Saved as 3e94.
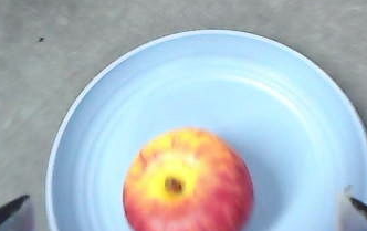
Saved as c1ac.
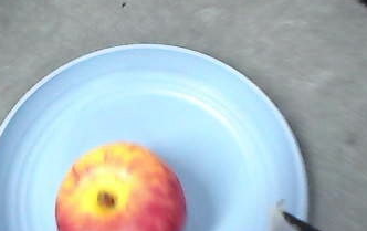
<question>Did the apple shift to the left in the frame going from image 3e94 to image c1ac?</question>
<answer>Yes.</answer>
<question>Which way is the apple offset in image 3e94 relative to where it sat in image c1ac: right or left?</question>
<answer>Right.</answer>
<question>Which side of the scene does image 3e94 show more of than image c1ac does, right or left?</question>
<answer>Left.</answer>
